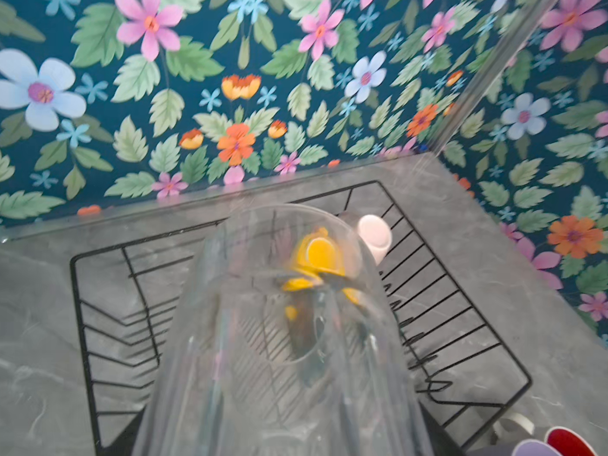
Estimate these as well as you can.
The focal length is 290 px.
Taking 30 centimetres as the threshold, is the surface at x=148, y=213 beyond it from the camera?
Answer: yes
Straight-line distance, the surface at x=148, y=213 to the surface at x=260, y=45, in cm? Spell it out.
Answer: thirty-one centimetres
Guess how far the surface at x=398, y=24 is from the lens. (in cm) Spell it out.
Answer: fifty-one centimetres
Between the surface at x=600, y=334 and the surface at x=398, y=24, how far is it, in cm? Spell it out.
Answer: seventy-three centimetres
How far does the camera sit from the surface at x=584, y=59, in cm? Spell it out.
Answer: fifty-nine centimetres
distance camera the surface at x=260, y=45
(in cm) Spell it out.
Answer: forty-two centimetres
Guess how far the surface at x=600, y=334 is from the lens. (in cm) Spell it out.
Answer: sixty-five centimetres
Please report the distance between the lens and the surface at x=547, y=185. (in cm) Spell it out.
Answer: sixty-seven centimetres
